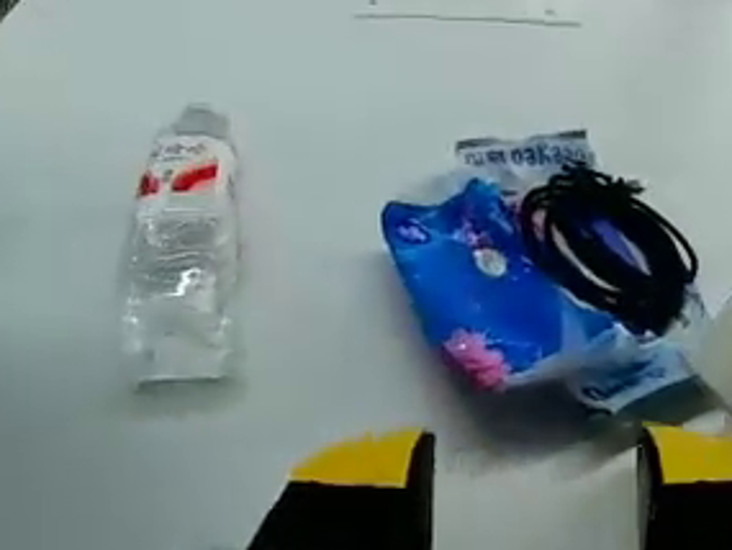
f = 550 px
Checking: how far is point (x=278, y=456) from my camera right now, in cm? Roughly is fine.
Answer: about 23cm
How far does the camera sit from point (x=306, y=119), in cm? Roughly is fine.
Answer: about 40cm
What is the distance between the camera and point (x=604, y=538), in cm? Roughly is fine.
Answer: about 20cm
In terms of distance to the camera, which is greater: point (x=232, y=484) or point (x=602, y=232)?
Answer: point (x=602, y=232)
